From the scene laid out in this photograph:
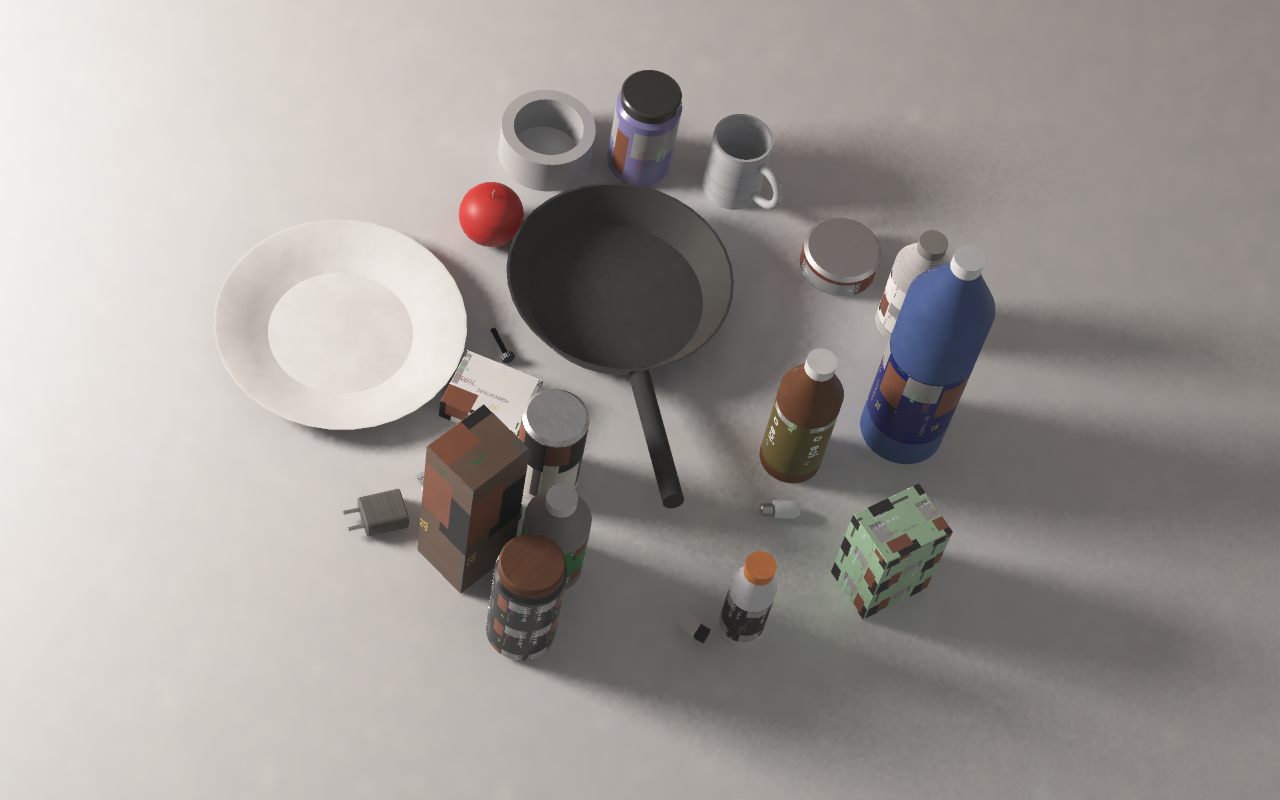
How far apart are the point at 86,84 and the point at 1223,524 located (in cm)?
130.5

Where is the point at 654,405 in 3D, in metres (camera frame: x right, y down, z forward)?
(0.015, 0.006, 2.529)

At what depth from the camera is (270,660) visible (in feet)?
7.84

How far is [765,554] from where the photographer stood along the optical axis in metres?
2.36

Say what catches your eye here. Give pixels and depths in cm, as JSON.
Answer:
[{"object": "plate", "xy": [340, 324], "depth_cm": 259.3}]

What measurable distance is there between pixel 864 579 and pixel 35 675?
0.80 m

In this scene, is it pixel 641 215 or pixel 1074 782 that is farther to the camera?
pixel 641 215

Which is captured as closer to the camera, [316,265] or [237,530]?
[237,530]

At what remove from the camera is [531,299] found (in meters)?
2.64

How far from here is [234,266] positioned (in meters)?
2.59

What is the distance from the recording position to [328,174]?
269.6 centimetres

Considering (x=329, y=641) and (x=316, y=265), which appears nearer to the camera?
(x=329, y=641)

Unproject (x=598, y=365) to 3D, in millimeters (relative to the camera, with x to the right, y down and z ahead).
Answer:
(-43, -36, 2604)

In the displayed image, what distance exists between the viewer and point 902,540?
2.40 m

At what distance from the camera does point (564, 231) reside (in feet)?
8.80

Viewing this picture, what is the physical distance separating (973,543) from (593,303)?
0.47 m

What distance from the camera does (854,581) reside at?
2469 millimetres

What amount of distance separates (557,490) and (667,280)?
386 millimetres
